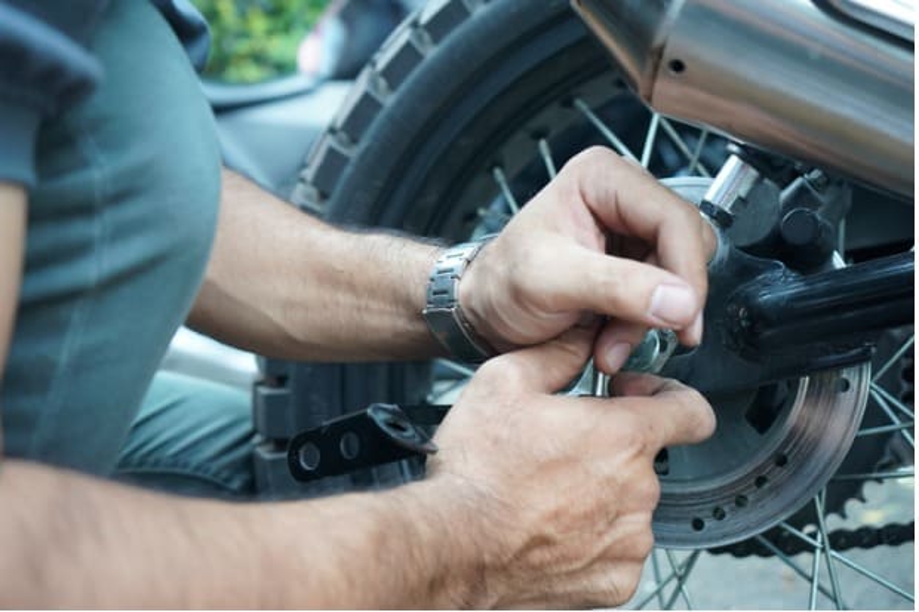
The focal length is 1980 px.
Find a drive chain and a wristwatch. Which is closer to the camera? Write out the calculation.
Drive chain: at (835, 540), depth: about 148.2 cm
Wristwatch: at (449, 304), depth: about 120.6 cm
Comparison: 120.6 < 148.2
Closer: wristwatch
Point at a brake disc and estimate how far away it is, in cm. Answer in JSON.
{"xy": [758, 451], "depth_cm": 128.0}
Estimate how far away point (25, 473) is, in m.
0.928
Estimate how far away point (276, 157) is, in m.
1.964
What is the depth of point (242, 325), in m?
1.300
